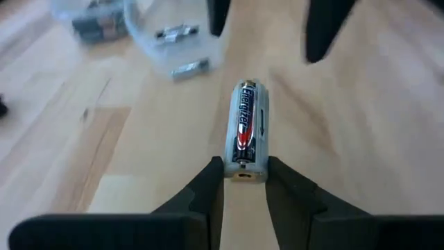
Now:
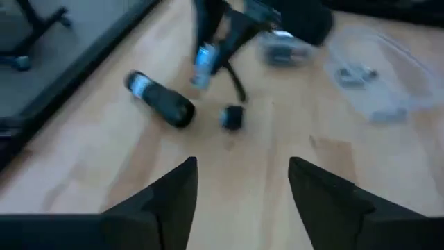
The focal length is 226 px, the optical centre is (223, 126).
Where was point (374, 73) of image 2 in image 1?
[195, 30]
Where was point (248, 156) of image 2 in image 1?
out of view
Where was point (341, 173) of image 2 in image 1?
[100, 142]
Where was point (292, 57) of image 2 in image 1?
[104, 30]
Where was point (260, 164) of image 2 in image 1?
[3, 151]
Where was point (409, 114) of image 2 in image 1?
[220, 64]
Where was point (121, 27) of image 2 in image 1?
out of view
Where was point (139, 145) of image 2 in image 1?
out of view
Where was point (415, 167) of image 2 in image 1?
[195, 119]
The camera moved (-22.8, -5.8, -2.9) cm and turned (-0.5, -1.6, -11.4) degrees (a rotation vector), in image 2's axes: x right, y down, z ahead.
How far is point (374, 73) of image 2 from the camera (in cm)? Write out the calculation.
In image 1: (195, 30)
Lens distortion: small
Without the rotation = (195, 30) rotated by (0.5, 1.6, 11.4) degrees = (221, 25)
Disparity in x = 221 − 374 = -153 px
Pixels from centre = 221 − 223 = -2 px
Depth = (focal length × move right − pixels from centre × move ahead) ÷ disparity = (226 × (-22.8) − (-2) × (-2.9)) ÷ (-153) = (-5152.8 − 5.8) ÷ (-153) = -5158.6 ÷ (-153) = 33.7 cm
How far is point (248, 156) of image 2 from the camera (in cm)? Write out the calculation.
In image 1: out of view, so can't triangulate
Estimated depth ≈ 23.7 cm
